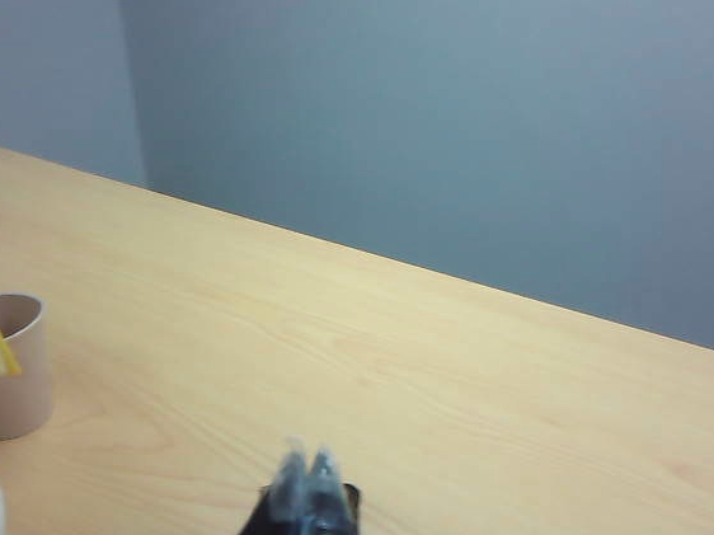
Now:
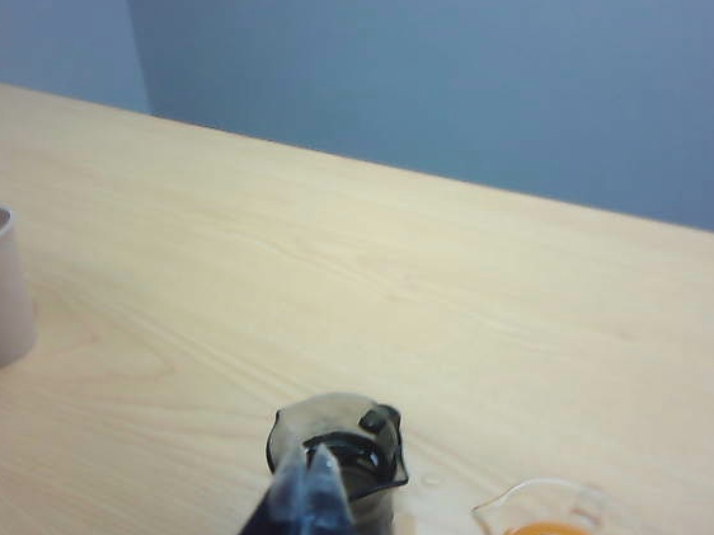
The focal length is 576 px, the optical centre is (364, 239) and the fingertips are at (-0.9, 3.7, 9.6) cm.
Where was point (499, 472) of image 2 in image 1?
out of view
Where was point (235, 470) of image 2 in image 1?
out of view
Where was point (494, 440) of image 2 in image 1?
[439, 515]
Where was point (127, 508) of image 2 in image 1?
out of view
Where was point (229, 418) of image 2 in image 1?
[220, 489]
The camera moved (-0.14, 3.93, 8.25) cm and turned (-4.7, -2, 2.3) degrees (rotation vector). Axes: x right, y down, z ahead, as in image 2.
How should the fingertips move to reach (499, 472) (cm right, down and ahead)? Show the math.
Same point in image 1: out of view, so can't triangulate
Estimated depth ≈ 31.1 cm
Right of the camera = (x - centre x) · depth / focal length = (499 - 364) · 31.1 / 576 = 7.3 cm
Down from the camera = (y - centre y) · depth / focal length = (472 - 239) · 31.1 / 576 = 12.6 cm
Offset = (right, down, depth) - fingertips = (7.3, 12.6, 31.1) - (-0.9, 3.7, 9.6) = (8.2, 8.9, 21.5) cm
Would closing now pinch that exact spot? no
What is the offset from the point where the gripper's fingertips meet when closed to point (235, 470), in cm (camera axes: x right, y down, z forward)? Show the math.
Same point in image 1: out of view, so can't triangulate
Estimated depth ≈ 31.3 cm
Right of the camera = (x - centre x) · depth / focal length = (235 - 364) · 31.3 / 576 = -7.0 cm
Down from the camera = (y - centre y) · depth / focal length = (470 - 239) · 31.3 / 576 = 12.6 cm
Offset = (right, down, depth) - fingertips = (-7.0, 12.6, 31.3) - (-0.9, 3.7, 9.6) = (-6.1, 8.9, 21.7) cm
Would closing now pinch that exact spot? no
